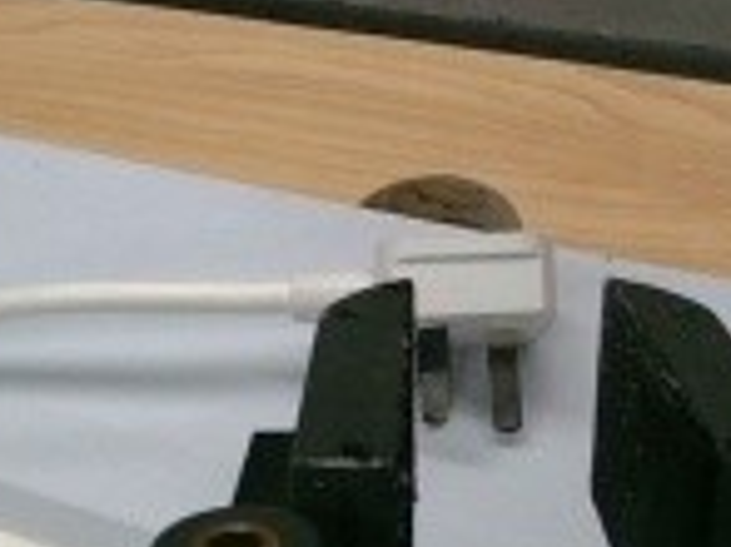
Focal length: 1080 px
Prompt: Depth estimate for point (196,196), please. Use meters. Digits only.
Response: 0.288

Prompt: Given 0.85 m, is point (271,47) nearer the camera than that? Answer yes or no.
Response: yes

